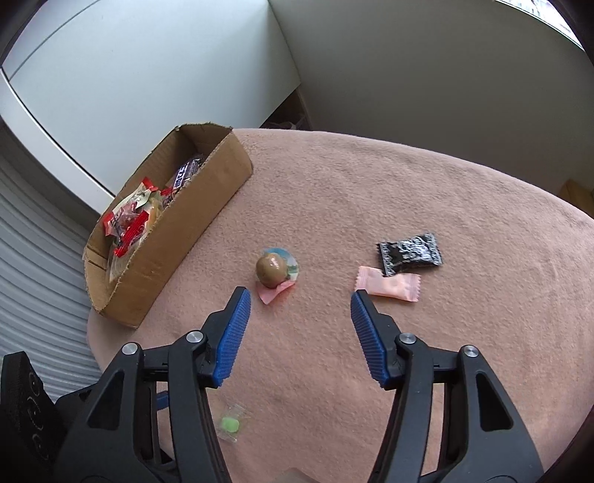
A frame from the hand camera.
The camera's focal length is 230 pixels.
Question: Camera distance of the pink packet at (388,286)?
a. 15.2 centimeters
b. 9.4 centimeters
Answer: a

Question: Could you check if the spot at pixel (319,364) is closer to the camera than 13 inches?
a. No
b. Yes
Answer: b

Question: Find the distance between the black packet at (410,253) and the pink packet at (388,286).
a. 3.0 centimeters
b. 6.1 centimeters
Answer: a

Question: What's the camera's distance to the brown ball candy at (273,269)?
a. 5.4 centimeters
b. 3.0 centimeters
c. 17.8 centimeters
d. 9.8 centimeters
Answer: c

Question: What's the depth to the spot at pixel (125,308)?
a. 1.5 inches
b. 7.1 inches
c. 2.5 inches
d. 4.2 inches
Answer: b

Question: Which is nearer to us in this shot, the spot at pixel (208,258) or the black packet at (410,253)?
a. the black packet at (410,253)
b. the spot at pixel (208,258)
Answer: a

